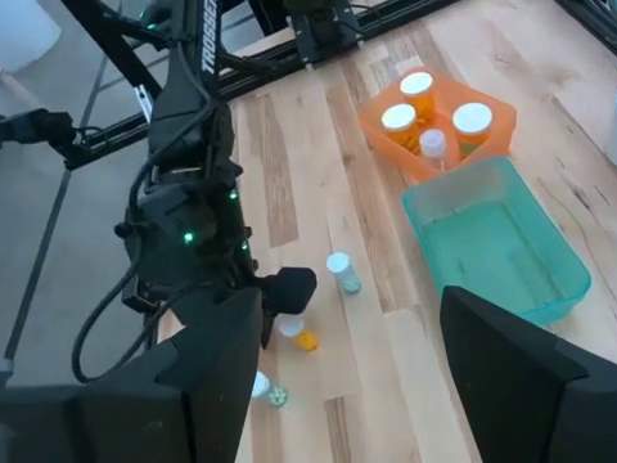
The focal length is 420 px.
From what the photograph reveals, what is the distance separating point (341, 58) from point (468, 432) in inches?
27.15

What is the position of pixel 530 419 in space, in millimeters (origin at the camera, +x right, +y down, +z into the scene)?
(36, 30, 66)

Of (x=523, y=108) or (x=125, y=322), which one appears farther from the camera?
(x=125, y=322)

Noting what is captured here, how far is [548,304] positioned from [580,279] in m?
0.057

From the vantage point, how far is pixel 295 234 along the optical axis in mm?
603

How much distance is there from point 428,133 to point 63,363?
1.925 m

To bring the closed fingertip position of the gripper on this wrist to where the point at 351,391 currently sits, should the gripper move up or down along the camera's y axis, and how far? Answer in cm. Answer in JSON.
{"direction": "down", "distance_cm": 15.6}

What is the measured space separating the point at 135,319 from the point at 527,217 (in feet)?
5.672

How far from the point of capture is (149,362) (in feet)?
0.218

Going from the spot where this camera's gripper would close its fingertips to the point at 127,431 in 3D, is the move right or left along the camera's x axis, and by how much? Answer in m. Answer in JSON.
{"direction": "left", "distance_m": 0.031}

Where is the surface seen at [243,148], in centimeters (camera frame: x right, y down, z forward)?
(-12.0, -15.3, 76.6)

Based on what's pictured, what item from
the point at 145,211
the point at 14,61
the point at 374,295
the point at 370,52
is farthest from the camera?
the point at 14,61

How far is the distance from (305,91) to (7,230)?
2695 mm

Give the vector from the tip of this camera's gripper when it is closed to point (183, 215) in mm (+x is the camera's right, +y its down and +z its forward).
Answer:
(-117, -33, 240)

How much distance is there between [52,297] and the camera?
2.103 metres

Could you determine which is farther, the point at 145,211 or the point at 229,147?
the point at 229,147

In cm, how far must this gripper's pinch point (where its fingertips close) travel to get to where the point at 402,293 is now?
40.0

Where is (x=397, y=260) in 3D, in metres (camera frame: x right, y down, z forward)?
(0.112, 0.036, 0.519)

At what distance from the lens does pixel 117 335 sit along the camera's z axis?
5.902 ft

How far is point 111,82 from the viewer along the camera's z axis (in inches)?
123.51

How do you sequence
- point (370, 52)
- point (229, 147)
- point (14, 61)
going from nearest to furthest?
point (229, 147)
point (370, 52)
point (14, 61)

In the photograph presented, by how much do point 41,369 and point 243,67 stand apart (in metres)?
1.761

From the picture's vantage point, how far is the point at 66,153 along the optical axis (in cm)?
91.1

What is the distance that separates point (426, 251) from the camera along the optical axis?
45.1cm

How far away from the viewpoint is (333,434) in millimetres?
433

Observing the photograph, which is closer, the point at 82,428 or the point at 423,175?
the point at 82,428

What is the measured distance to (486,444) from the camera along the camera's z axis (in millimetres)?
81
